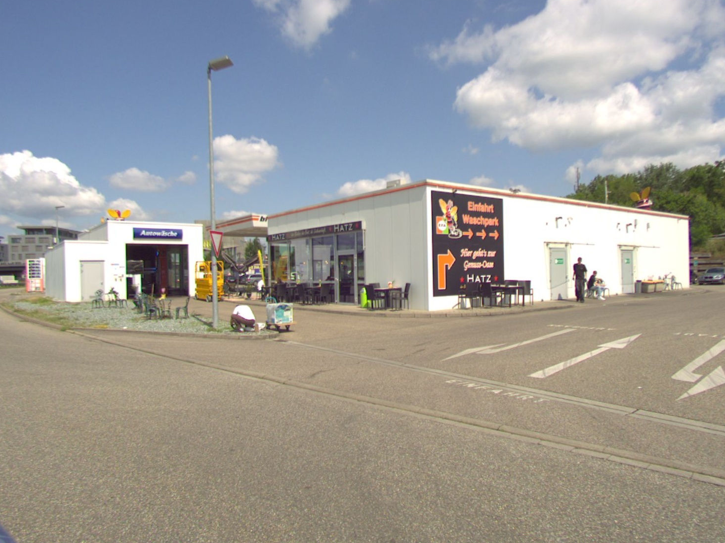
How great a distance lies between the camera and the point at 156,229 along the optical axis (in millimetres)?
29461

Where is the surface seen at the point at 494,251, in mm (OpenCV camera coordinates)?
(5044, -748, 18790)

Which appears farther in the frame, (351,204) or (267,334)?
(351,204)

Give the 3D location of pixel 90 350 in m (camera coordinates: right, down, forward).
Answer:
(-5.88, 1.66, 10.74)

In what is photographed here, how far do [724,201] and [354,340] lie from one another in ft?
290

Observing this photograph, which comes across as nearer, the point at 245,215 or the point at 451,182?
the point at 451,182

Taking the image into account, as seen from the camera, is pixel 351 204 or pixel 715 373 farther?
pixel 351 204

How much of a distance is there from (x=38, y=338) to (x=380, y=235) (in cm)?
1124

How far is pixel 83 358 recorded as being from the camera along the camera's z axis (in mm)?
9614

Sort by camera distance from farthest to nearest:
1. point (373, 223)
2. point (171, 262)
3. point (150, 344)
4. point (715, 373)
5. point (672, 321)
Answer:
point (171, 262)
point (373, 223)
point (672, 321)
point (150, 344)
point (715, 373)

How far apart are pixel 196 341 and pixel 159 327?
129 inches

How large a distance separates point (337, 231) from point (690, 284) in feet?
78.2

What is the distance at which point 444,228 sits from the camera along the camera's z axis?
17.2 meters

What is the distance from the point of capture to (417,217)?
56.1 ft

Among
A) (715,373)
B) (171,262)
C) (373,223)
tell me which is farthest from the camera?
(171,262)

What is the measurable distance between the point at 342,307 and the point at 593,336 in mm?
10990

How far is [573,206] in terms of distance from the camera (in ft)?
73.4

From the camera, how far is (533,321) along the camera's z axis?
45.7 ft

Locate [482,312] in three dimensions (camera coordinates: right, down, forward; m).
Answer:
(3.95, 1.32, 16.12)

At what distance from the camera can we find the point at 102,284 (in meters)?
27.8

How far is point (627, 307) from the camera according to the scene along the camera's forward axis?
692 inches

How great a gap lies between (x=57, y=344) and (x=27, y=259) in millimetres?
51394

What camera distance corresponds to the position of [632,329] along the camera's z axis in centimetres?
1136
